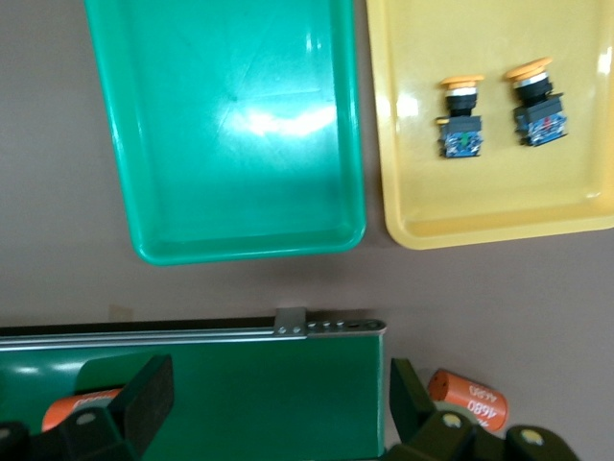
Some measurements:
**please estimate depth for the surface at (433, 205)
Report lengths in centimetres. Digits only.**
41.2

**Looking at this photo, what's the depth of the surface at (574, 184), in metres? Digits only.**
0.404

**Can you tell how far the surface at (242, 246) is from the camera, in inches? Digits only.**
16.2

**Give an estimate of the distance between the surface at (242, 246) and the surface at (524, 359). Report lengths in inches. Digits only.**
14.4

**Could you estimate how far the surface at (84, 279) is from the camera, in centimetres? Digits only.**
43.5

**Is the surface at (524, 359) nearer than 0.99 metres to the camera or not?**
Yes

